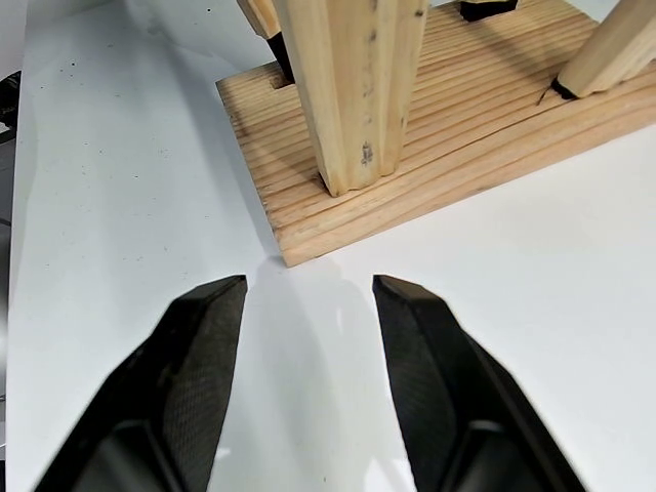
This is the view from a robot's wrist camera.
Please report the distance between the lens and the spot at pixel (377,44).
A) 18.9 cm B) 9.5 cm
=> B)
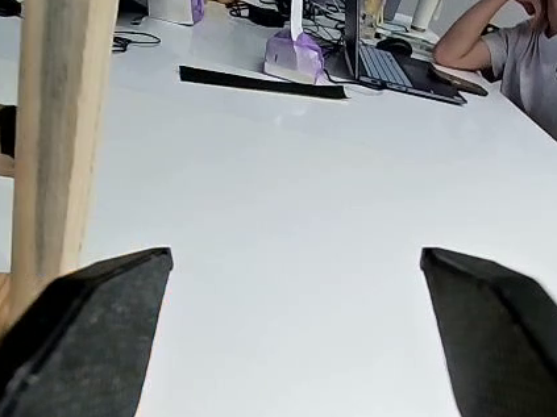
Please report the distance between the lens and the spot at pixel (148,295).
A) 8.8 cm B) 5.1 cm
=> A)
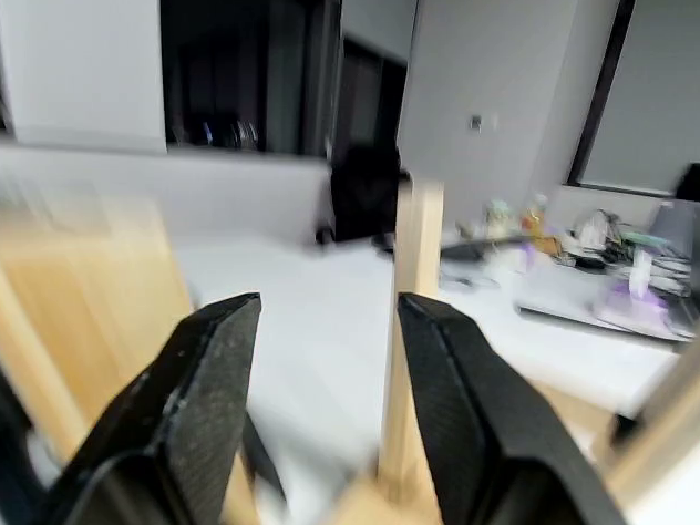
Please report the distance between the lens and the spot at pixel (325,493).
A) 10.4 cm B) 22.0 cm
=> B)
